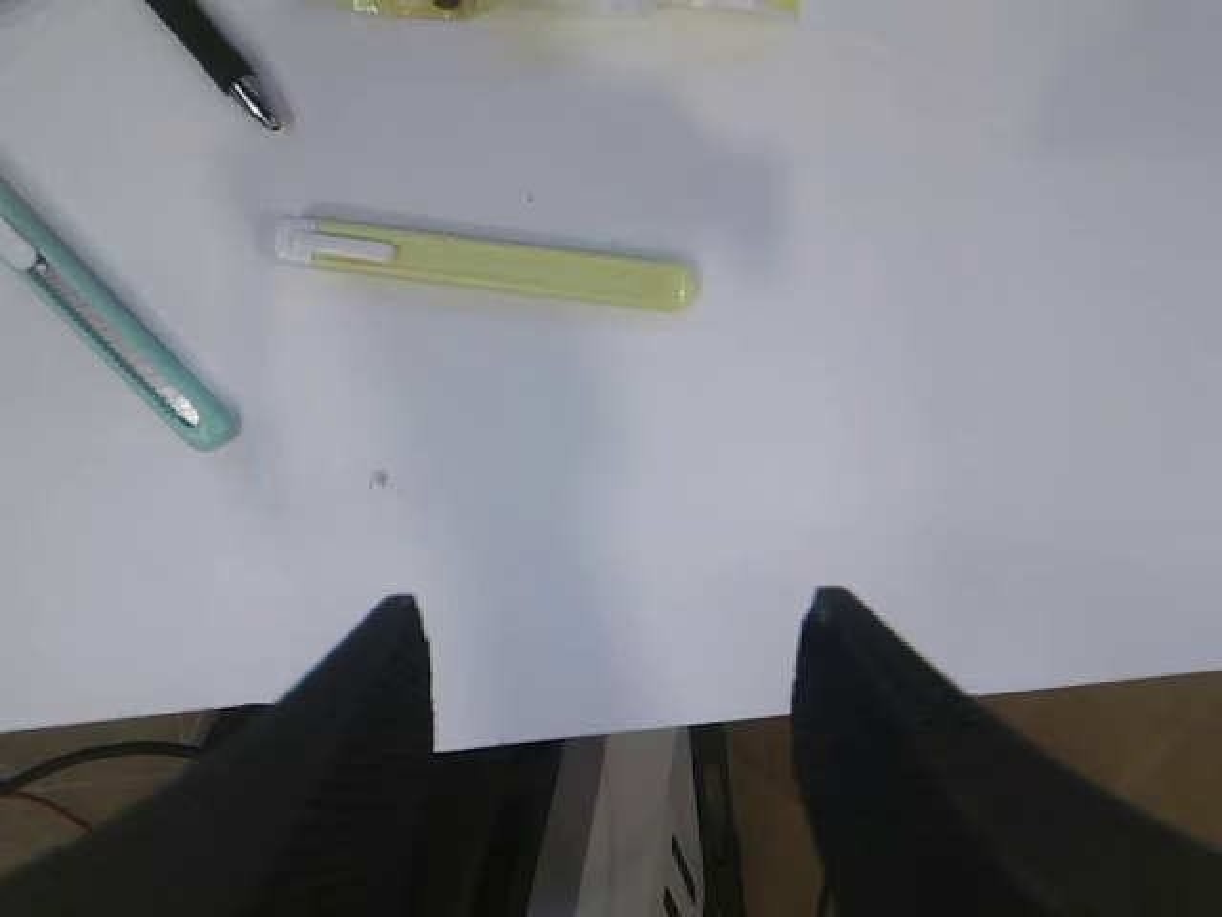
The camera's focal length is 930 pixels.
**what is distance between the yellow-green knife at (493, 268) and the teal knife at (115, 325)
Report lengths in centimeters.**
approximately 12.3 cm

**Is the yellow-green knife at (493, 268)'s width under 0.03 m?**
yes

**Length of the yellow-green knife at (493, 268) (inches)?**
approximately 5.0 in

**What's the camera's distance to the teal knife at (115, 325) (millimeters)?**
approximately 300 mm

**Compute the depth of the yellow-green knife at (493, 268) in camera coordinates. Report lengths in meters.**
approximately 0.286 m

